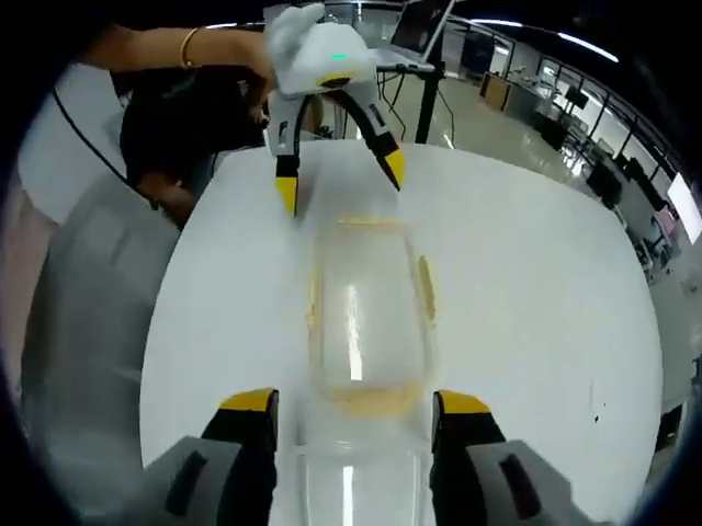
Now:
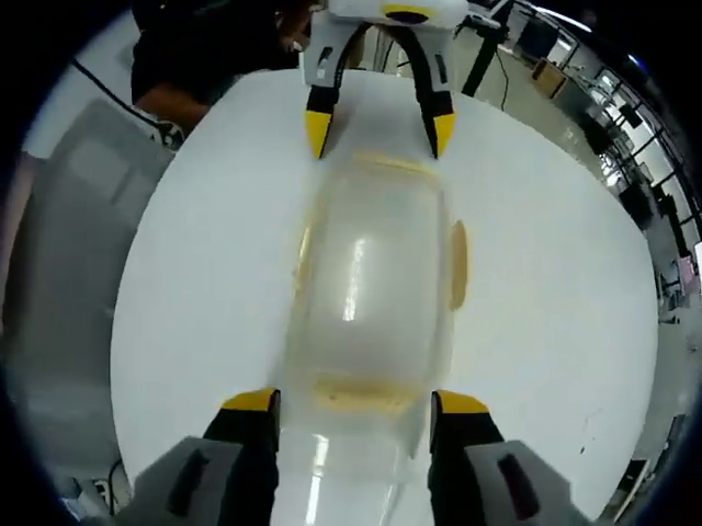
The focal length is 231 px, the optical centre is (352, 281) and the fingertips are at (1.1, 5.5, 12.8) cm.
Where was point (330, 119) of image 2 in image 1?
[297, 182]
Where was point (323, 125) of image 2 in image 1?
[291, 187]
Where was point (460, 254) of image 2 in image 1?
[428, 282]
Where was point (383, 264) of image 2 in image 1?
[371, 300]
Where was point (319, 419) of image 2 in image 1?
[341, 419]
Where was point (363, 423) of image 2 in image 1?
[378, 417]
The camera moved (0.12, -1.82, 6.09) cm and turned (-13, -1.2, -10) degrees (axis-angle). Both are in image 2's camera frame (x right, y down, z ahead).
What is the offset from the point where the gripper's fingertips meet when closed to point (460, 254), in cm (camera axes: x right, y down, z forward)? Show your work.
In image 1: (428, 282)
Lens distortion: too large to triangulate
Depth by eye ≈ 17.1 cm
Right of the camera ≈ 8.6 cm
Down from the camera ≈ -2.1 cm
Offset = (right, down, depth) − fingertips = (8.6, -2.1, 17.1) − (1.1, 5.5, 12.8) = (7.5, -7.6, 4.3) cm
Would the fingertips close on that exact spot? no
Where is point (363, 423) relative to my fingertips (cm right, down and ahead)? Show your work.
In image 1: (378, 417)
Lens distortion: large, but it has little effect on this depth
Without the rotation = (378, 417) rotated by (13, 1.2, 10) degrees = (363, 357)
Disparity in y = 357 − 423 = -66 px
Pixels from centre = 357 − 281 = 76 px
Depth = (focal length × move down − pixels from centre × move ahead) ÷ disparity = (231 × (-1.82) − 76 × 6.09) ÷ (-66) = (-420.42 − 462.84) ÷ (-66) = -883.26 ÷ (-66) = 13.4 cm
Right of the camera ≈ 0.7 cm
Down from the camera ≈ 9.6 cm
Offset = (right, down, depth) − fingertips = (0.7, 9.6, 13.4) − (1.1, 5.5, 12.8) = (-0.4, 4.1, 0.6) cm
Would the fingertips close on that exact spot? no
